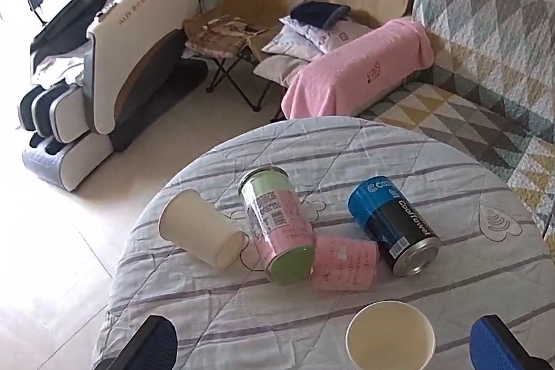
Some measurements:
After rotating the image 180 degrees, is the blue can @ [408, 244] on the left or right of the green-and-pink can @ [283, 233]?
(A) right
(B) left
B

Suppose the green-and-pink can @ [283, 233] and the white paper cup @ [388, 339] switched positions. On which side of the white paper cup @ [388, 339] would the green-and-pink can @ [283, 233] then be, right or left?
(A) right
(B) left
A

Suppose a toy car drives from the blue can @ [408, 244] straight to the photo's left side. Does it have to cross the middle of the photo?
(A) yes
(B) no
A

